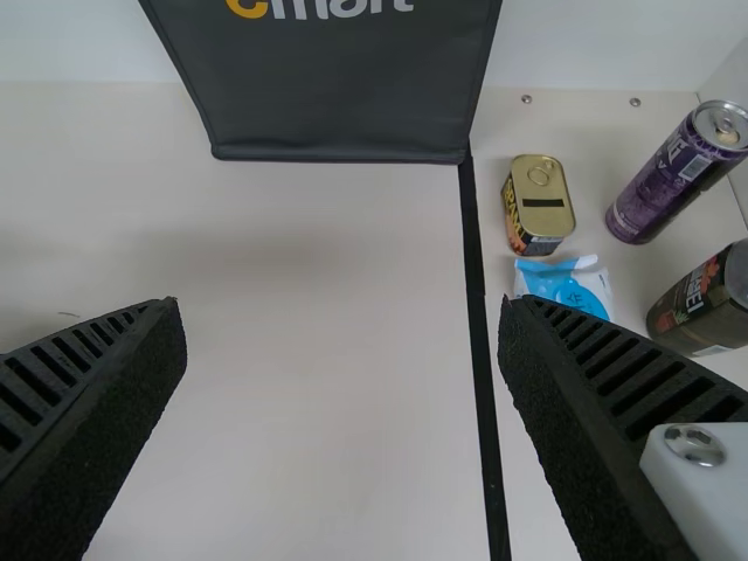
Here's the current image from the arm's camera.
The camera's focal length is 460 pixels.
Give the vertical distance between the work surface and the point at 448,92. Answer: approx. 0.101 m
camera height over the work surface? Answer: approx. 0.435 m
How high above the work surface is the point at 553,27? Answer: approx. 0.084 m
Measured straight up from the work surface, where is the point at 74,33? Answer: approx. 0.068 m
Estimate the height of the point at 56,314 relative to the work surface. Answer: approx. 0.000 m
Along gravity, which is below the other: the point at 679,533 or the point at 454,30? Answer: the point at 454,30
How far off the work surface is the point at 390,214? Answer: approx. 0.000 m
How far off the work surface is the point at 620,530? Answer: approx. 0.366 m
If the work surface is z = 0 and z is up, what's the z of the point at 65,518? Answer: approx. 0.357 m
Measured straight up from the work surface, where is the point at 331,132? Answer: approx. 0.042 m
